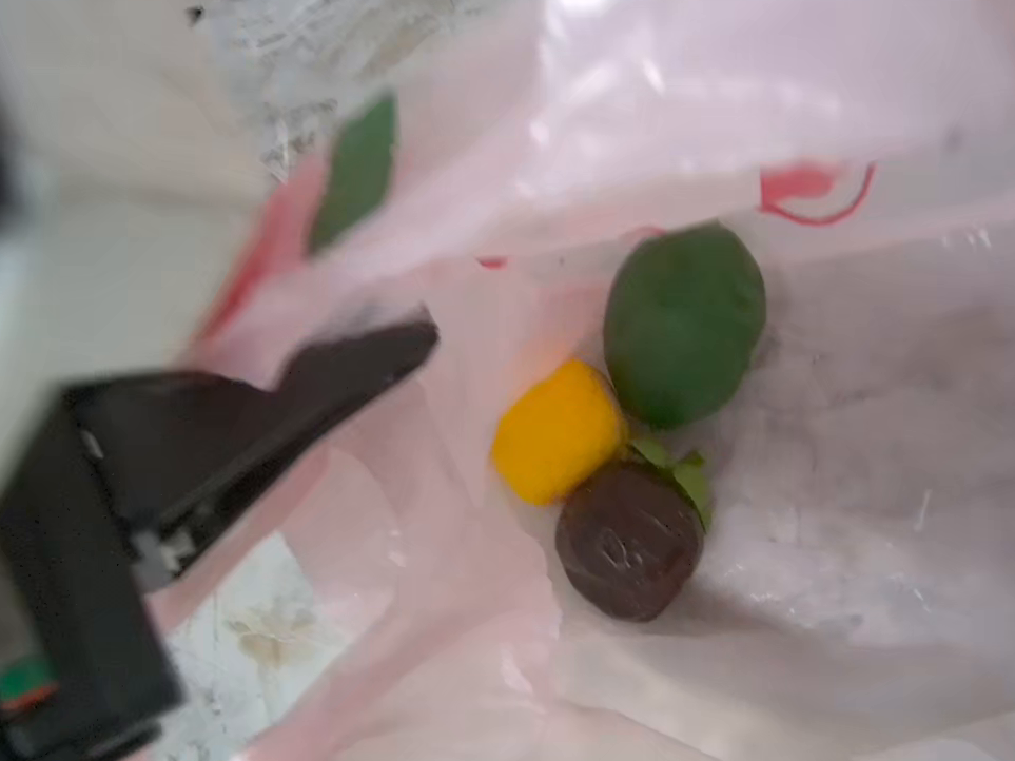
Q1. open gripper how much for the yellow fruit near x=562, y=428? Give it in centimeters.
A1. Just about 5.7cm.

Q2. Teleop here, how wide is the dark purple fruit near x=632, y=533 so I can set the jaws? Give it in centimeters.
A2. Somewhere near 5.6cm.

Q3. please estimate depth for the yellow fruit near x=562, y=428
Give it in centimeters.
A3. I'd estimate 29.8cm.

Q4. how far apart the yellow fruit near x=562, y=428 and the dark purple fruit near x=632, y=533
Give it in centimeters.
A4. roughly 5.2cm

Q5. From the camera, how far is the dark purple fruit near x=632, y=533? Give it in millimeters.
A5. It's about 277mm away.

